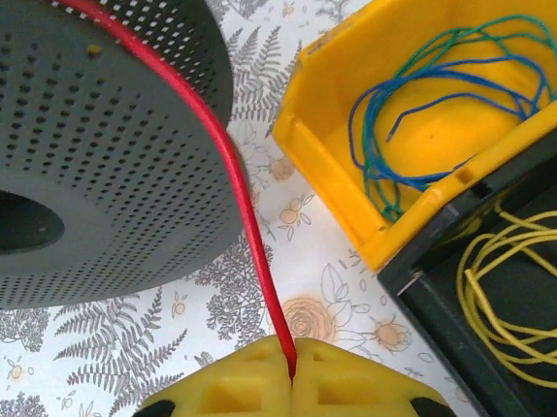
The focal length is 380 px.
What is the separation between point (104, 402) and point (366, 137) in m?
0.254

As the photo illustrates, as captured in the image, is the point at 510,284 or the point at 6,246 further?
the point at 510,284

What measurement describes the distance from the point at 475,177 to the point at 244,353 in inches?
5.35

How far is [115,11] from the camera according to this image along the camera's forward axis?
0.142 metres

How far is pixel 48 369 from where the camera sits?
0.286m

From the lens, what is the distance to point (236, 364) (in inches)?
3.01

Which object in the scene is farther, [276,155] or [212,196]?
[276,155]

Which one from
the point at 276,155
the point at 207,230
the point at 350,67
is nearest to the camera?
the point at 207,230

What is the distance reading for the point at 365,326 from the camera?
0.231 metres

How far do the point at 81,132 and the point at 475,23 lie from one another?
0.261m

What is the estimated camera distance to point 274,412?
6.0 cm

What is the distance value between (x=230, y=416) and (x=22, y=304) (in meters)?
0.201

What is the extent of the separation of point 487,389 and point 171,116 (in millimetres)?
178

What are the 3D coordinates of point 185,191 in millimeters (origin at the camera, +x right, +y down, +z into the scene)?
(-35, -6, 143)

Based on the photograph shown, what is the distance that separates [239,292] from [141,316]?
0.078 meters

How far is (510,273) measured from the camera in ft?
0.700

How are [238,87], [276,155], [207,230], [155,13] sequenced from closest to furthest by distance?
[155,13]
[207,230]
[276,155]
[238,87]

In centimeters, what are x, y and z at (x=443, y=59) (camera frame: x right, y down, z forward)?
(11.7, -10.6, 26.5)

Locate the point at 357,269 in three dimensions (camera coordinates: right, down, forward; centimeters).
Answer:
(5.1, 3.9, 24.5)

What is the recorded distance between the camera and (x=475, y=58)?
26.4 centimetres

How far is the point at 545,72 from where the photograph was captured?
0.761ft

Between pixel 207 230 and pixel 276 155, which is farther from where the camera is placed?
pixel 276 155

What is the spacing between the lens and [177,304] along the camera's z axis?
10.79 inches
